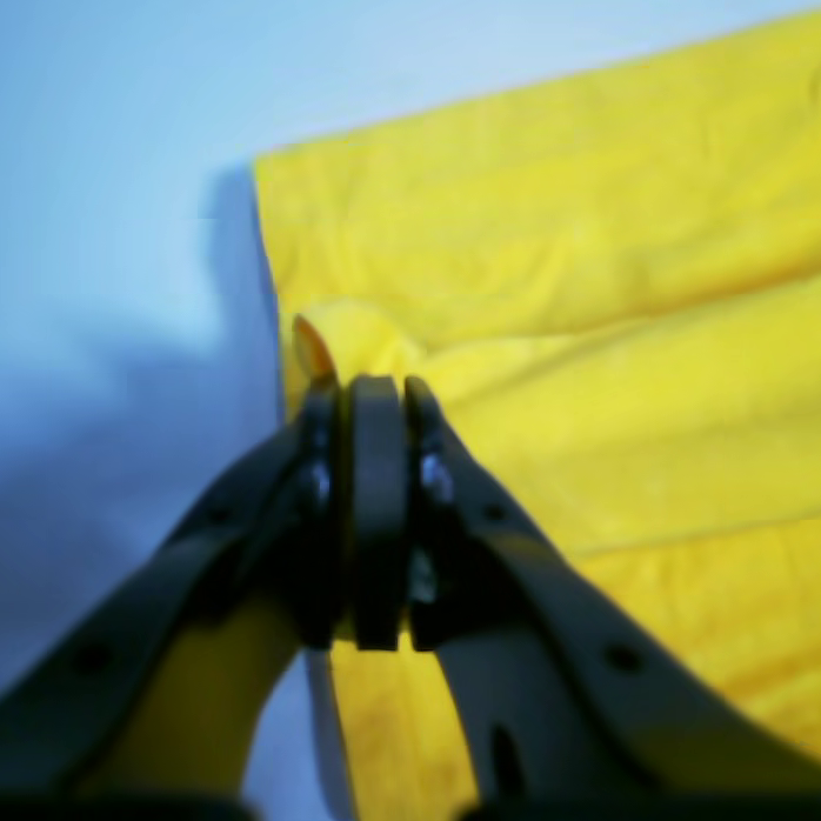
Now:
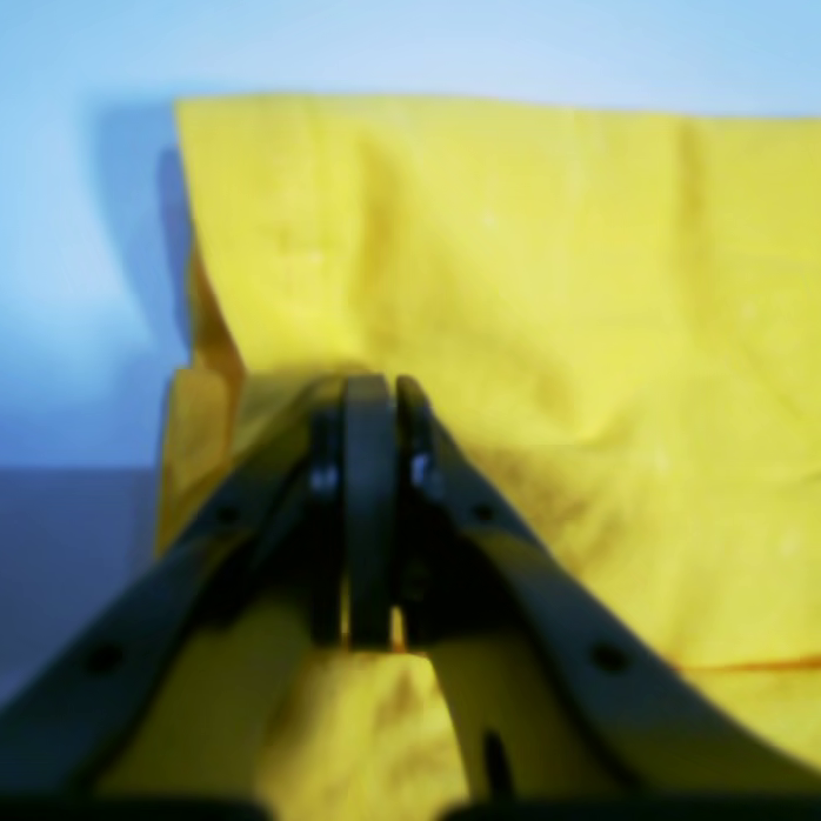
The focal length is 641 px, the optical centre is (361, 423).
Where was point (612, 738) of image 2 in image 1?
on the gripper
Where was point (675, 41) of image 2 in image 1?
out of view
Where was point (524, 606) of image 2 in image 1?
on the gripper
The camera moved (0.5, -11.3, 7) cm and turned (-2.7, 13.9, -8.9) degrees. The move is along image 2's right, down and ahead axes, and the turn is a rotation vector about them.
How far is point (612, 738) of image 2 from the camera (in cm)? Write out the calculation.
Match in image 1: it moves with the camera, so can't triangulate
Depth: about 5.4 cm
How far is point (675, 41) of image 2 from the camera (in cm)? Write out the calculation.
Match in image 1: out of view, so can't triangulate
Depth: about 13.6 cm
